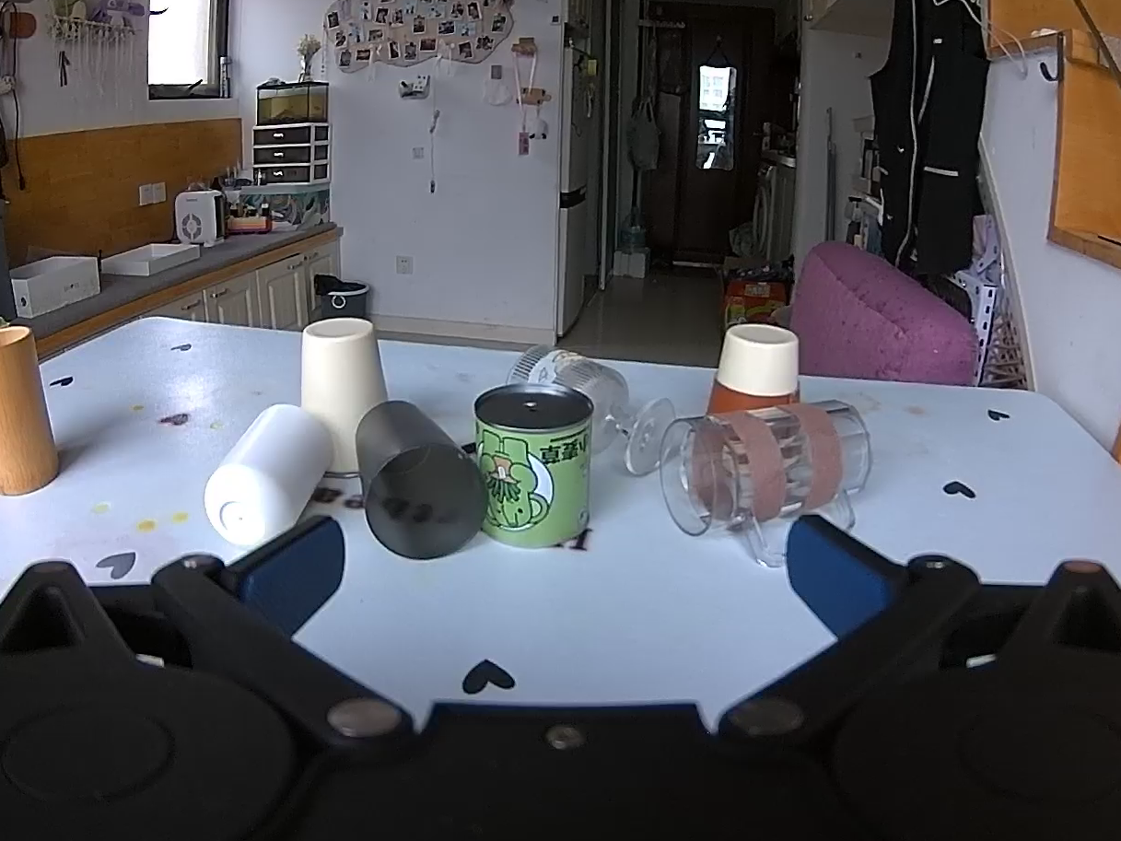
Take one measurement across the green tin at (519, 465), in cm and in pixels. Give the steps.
True span ≈ 6.5 cm
Opposite edges: (479, 465), (589, 465)
Span in the image = 589 − 479 = 110 px
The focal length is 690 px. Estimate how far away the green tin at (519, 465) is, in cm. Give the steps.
Depth = focal length × true span ÷ span in the image = 690 × 6.5 ÷ 110 = 40.8 cm
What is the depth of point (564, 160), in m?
2.86
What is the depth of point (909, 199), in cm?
108.7
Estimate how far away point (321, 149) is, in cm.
291.7
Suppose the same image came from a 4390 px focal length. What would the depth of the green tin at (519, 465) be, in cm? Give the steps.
Depth = focal length × true span ÷ span in the image = 4390 × 6.5 ÷ 110 = 259.4 cm
